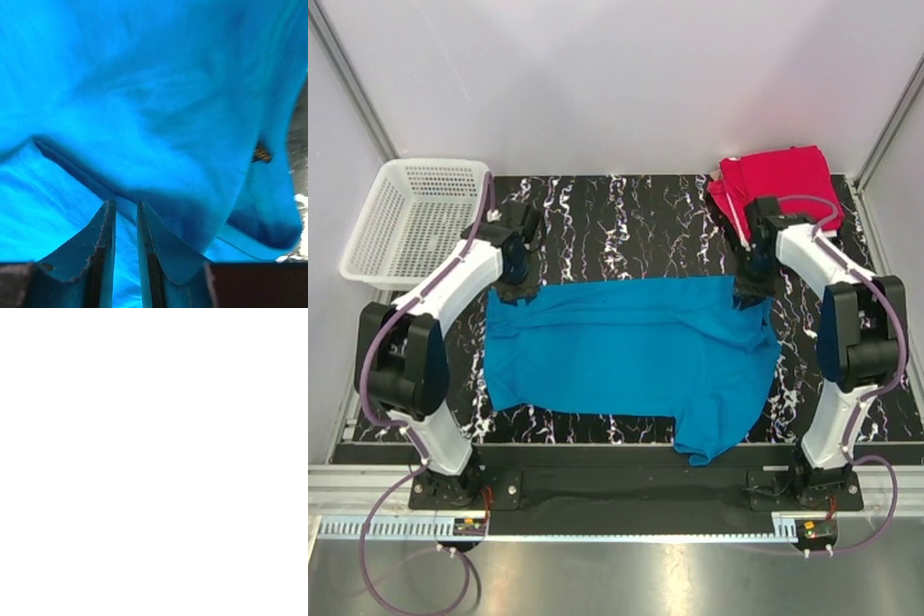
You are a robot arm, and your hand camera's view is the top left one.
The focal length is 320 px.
gripper pushed 7 cm where it points... still short of the blue cloth near (70, 75)?
no
how far left or right do the fingers have to go to be in line with the blue cloth near (70, 75)
Answer in centimetres.
left by 2.7 cm
